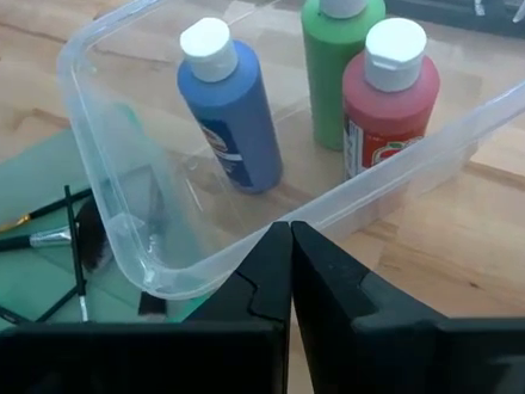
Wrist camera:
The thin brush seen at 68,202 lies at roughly 36 centimetres from the camera.
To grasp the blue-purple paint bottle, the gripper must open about 4 centimetres.
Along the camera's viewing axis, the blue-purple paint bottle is 22 centimetres out.
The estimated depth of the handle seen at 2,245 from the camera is 35 centimetres.
